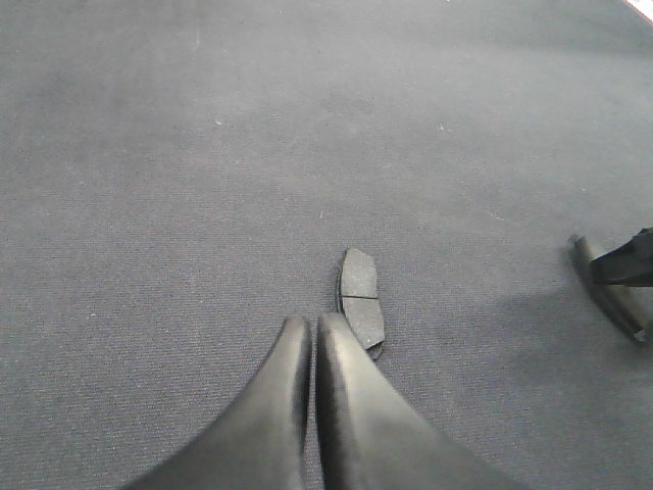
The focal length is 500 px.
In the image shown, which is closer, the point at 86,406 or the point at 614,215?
the point at 86,406

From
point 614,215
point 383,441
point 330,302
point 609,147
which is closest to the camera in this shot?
point 383,441

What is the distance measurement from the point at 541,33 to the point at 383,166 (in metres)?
0.54

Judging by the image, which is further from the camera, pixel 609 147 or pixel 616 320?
pixel 609 147

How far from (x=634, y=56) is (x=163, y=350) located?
3.081ft

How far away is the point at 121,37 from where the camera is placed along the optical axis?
0.65 metres

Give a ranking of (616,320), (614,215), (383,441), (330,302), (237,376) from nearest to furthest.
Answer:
(383,441) → (237,376) → (330,302) → (616,320) → (614,215)

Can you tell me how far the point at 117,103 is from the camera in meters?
0.56

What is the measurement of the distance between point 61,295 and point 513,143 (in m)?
0.53

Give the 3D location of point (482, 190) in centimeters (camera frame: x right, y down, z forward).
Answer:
(18.7, -3.5, 56.2)

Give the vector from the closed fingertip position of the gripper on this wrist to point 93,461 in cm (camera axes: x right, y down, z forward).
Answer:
(-13.7, 11.8, 19.3)

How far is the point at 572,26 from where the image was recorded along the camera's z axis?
0.94 m

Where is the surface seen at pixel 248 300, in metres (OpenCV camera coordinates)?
(-0.054, 0.064, 0.413)

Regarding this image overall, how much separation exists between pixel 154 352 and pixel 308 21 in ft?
1.88

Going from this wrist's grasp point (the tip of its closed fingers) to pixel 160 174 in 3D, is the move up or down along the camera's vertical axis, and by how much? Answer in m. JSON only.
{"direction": "up", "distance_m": 0.077}

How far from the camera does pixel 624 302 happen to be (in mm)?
457

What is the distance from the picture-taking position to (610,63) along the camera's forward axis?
2.811ft

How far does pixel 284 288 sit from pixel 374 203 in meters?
0.15

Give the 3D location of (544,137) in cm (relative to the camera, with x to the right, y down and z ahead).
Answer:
(30.0, -11.0, 66.0)

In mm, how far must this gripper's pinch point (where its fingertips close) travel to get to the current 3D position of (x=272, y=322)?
289

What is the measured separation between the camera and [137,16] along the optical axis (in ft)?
2.26

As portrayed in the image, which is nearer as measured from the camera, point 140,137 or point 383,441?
point 383,441

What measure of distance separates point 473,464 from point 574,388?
0.41 m

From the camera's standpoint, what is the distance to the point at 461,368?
1.332ft

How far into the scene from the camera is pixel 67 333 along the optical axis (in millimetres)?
366

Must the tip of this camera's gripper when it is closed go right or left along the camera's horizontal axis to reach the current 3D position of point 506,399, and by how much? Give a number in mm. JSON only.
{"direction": "right", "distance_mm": 149}

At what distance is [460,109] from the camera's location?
67.1 centimetres
